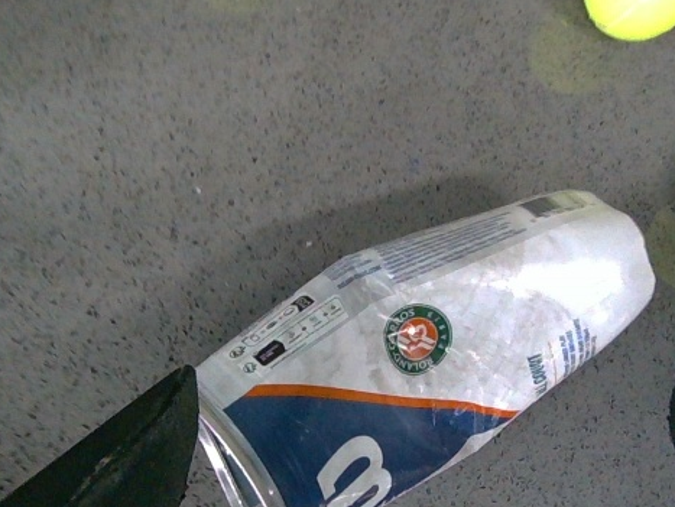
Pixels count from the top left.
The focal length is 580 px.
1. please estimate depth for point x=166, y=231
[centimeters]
26.9cm
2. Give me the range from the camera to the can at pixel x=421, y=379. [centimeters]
20.1cm
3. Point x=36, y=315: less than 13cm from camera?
no
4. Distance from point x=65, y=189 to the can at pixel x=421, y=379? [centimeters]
17.8cm
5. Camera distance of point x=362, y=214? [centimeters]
29.7cm
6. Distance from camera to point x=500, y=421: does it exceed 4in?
yes
